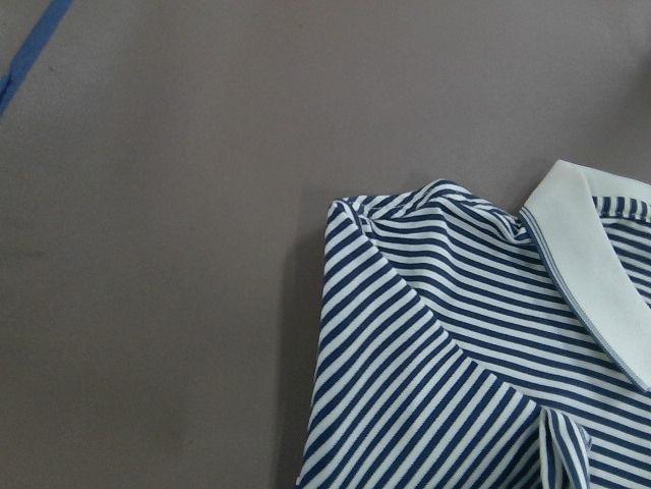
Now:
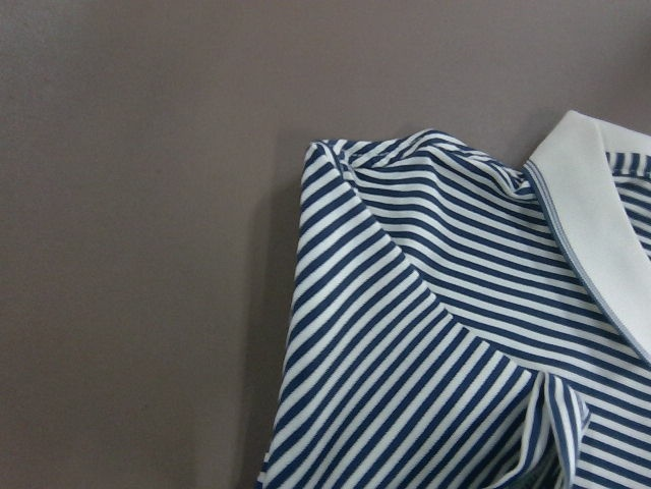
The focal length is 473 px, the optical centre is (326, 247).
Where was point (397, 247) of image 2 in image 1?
[412, 290]
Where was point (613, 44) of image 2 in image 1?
[595, 96]
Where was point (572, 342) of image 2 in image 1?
[571, 371]
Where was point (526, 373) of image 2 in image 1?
[531, 402]
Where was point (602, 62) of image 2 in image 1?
[586, 113]
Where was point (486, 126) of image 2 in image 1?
[485, 176]
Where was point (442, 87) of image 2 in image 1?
[444, 141]
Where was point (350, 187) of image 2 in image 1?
[368, 239]
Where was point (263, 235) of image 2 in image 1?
[290, 282]
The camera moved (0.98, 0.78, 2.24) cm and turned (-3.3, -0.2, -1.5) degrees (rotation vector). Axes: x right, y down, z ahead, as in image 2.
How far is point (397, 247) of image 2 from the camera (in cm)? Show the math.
Same point in image 1: (412, 290)
Lens distortion: small
Without the rotation = (412, 290) rotated by (3.3, 0.2, 1.5) degrees = (413, 265)
Parallax in y = 265 - 247 = 18 px
Pixels from centre = 265 - 247 = 18 px
Depth = (focal length * move down - pixels from centre * move ahead) / parallax = (473 * 0.78 - 18 * 2.24) / 18 = (368.94 - 40.32) / 18 = 328.62 / 18 = 18.3 cm
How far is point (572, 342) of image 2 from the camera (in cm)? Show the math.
Same point in image 1: (571, 371)
Lens distortion: small
Without the rotation = (571, 371) rotated by (3.3, 0.2, 1.5) degrees = (567, 349)
Parallax in y = 349 - 342 = 7 px, too small to triangulate
Depth ≈ 19.9 cm
